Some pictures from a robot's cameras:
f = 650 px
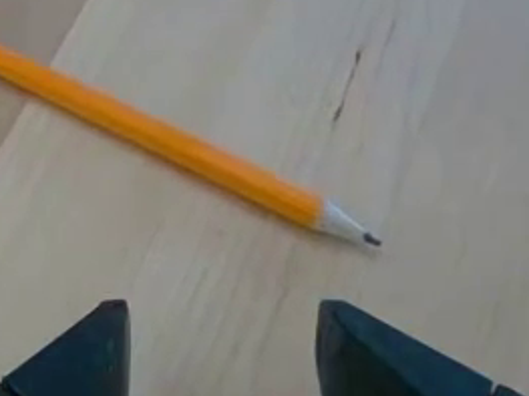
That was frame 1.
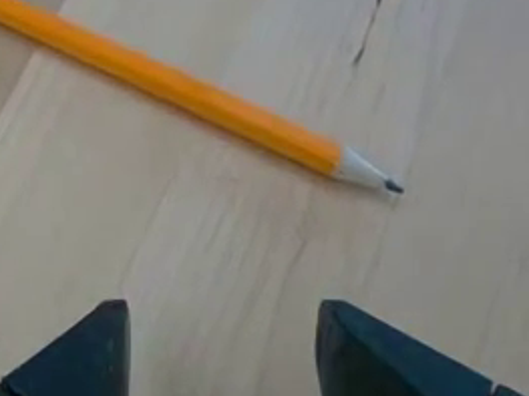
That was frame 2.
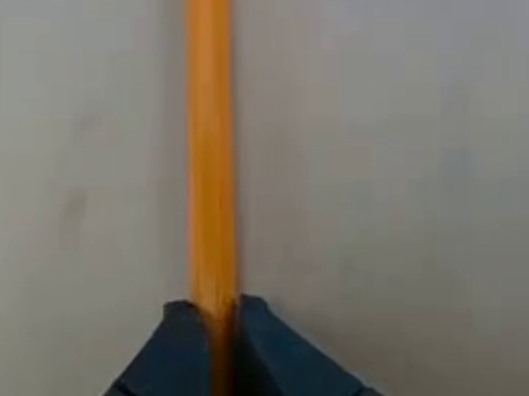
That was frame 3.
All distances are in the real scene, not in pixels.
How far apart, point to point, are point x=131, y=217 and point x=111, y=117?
17 millimetres
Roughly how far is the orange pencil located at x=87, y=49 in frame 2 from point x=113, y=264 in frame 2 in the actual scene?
54 millimetres
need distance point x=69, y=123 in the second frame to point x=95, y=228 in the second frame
28 millimetres
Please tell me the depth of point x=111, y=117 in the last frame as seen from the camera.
106 millimetres
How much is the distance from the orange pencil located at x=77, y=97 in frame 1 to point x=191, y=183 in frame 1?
37 millimetres
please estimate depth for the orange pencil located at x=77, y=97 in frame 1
160 millimetres
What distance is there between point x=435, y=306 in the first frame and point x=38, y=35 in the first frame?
122 millimetres
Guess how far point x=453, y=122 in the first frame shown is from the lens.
168 millimetres
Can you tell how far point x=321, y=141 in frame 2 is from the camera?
148 millimetres
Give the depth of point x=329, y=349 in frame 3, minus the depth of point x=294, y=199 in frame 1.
-57 millimetres
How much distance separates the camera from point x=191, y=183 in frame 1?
157 millimetres
